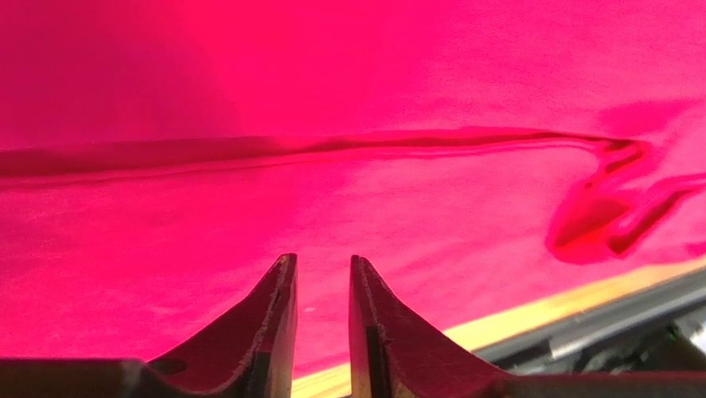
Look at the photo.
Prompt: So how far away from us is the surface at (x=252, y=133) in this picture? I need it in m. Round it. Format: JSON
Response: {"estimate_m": 0.15}

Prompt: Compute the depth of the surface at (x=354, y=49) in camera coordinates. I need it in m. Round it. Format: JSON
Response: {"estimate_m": 0.15}

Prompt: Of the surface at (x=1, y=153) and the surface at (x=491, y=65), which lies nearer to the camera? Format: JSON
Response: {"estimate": "surface at (x=1, y=153)"}

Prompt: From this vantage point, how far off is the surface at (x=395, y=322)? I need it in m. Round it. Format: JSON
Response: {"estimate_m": 0.10}

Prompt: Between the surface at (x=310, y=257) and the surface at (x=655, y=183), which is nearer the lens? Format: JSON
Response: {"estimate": "surface at (x=310, y=257)"}

